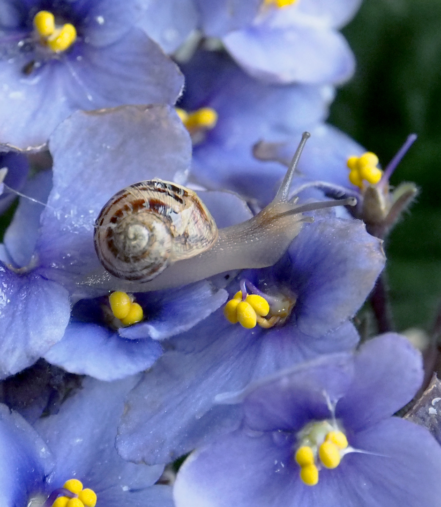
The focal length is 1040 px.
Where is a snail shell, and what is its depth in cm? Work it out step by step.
Pixel: (151, 229)
Endpoints: (94, 247), (208, 211)
Span in pixels = √((208 − 94)² + (247 − 211)²) = 120 px
True span ≈ 1.2 cm
Depth = focal length × true span / span in pixels = 1040 × 1.2 / 120 = 10.4 cm
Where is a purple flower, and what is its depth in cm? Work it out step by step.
Pixel: (257, 350)
Endpoints: (121, 454), (376, 239)
Span in pixels = √((376 − 121)² + (454 − 239)²) = 334 px
True span ≈ 3.4 cm
Depth = focal length × true span / span in pixels = 1040 × 3.4 / 334 = 10.6 cm
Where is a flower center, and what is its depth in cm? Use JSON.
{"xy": [258, 308], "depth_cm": 10.6}
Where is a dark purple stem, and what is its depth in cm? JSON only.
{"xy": [382, 305], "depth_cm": 12.9}
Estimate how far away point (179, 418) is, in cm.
10.7
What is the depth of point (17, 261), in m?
0.117
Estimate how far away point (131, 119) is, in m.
0.113
